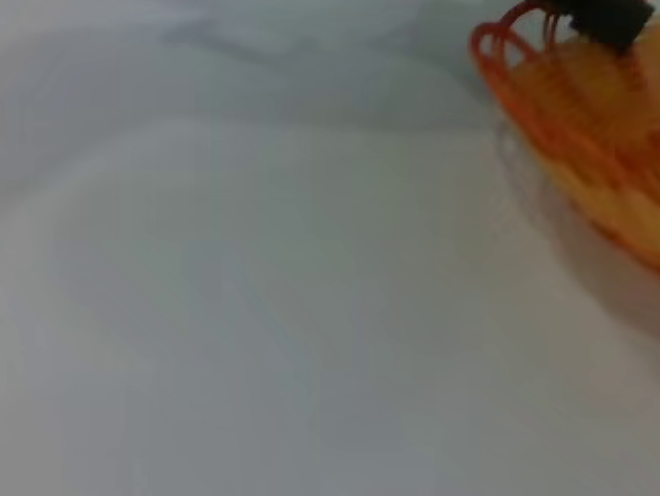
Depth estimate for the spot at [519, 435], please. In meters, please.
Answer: 0.30 m
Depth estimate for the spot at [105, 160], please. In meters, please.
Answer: 0.42 m
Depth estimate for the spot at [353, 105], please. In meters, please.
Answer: 0.43 m
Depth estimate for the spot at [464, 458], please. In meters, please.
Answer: 0.30 m
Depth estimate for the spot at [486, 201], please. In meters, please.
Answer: 0.38 m
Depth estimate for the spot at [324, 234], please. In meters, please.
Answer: 0.38 m
